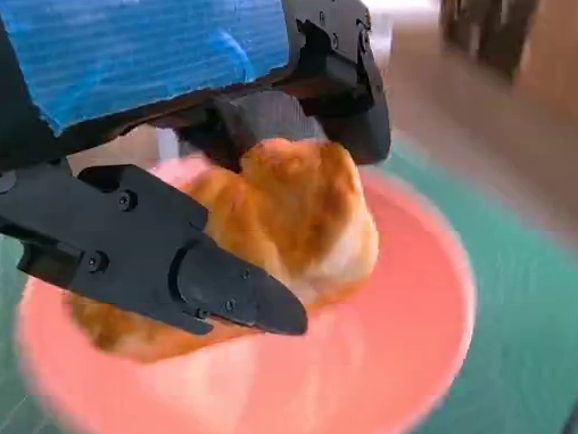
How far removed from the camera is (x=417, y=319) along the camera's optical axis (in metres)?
0.219

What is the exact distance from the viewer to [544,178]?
181.6 cm

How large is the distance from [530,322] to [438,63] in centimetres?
309.3

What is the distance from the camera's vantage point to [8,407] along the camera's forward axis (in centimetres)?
24.9

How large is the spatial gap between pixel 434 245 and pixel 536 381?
0.119 meters

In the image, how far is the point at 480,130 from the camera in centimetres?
217.5

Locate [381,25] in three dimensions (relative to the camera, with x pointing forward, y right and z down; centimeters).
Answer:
(97.9, 20.9, -43.1)

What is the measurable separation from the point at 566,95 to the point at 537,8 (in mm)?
521

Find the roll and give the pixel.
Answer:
(291,220)

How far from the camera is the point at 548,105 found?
2.336m

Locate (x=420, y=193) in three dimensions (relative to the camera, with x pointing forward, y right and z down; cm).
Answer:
(43.2, 12.8, -2.3)

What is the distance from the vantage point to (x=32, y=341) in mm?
164

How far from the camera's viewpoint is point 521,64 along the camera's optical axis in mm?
2494

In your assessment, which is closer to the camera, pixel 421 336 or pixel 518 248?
pixel 421 336

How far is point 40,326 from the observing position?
0.172 metres

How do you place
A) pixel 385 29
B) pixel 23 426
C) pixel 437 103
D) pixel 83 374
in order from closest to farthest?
1. pixel 83 374
2. pixel 23 426
3. pixel 385 29
4. pixel 437 103

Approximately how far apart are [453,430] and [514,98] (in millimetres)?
2738
